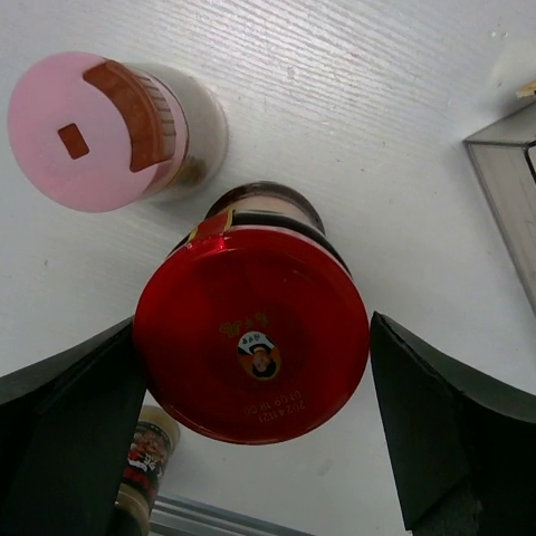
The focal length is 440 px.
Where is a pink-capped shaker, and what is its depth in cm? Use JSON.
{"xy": [107, 133], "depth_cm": 12.8}
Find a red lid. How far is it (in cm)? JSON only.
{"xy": [251, 334], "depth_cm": 11.5}
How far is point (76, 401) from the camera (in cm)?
9.2
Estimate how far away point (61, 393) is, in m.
0.086
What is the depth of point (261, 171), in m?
0.236
